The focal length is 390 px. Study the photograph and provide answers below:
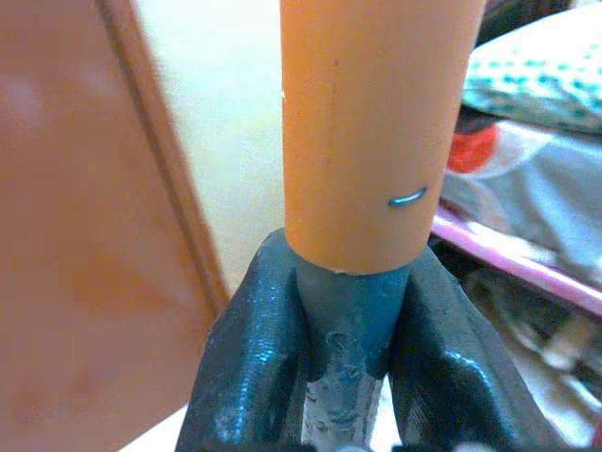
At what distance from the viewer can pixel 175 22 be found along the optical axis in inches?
21.72

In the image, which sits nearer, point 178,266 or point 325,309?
point 325,309

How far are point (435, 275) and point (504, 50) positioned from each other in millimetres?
751

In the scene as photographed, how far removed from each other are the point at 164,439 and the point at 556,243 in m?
0.885

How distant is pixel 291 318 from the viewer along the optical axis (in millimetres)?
64

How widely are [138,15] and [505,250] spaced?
72.1 centimetres

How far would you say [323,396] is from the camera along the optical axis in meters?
0.080

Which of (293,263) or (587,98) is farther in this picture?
(587,98)

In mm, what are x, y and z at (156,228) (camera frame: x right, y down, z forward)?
(-252, 5, 670)

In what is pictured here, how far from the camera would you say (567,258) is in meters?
0.640

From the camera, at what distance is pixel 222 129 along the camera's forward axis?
66.9 cm

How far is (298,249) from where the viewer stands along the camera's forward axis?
6.3cm

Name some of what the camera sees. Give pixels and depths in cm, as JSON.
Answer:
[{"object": "orange cap", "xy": [376, 121], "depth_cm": 5.3}]

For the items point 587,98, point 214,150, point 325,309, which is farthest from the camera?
point 214,150

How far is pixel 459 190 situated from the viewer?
776 mm

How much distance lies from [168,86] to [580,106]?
0.611 m

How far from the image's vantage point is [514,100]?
2.077ft

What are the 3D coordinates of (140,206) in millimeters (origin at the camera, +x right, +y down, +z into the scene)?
(-265, -32, 635)
